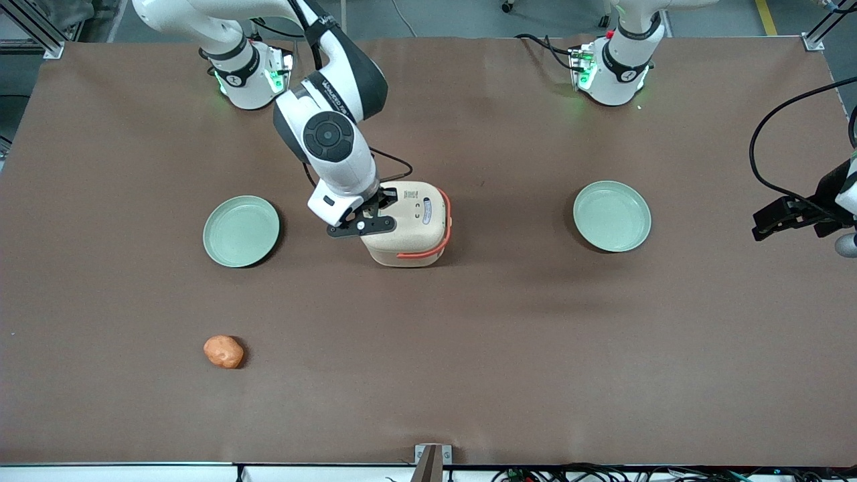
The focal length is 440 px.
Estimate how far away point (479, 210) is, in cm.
116.7
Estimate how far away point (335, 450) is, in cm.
96.9
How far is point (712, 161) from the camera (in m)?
1.208
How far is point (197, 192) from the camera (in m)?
1.210
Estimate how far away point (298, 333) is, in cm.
106.9
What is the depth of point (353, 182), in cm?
65.9
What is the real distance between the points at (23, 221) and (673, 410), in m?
1.703
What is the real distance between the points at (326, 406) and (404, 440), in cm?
19.4
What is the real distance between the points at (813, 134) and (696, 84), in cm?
33.8
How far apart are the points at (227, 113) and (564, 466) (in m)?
1.281
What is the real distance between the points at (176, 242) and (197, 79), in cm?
53.7
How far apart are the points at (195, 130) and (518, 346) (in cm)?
107.7
